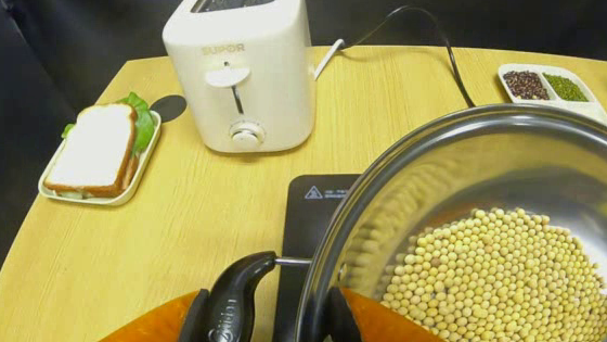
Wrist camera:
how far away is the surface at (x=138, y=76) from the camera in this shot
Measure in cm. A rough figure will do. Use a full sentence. In camera coordinates, the surface at (x=138, y=76) has a depth of 46 cm.
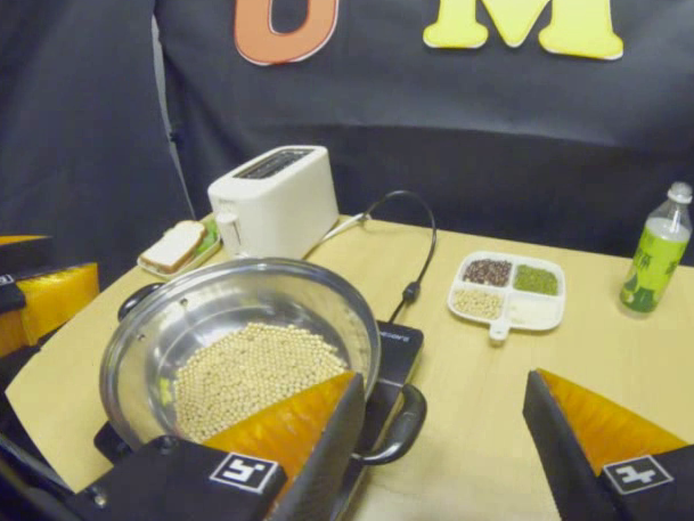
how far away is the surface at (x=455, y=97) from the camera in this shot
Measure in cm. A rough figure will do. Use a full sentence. In camera coordinates, the surface at (x=455, y=97) has a depth of 56 cm.
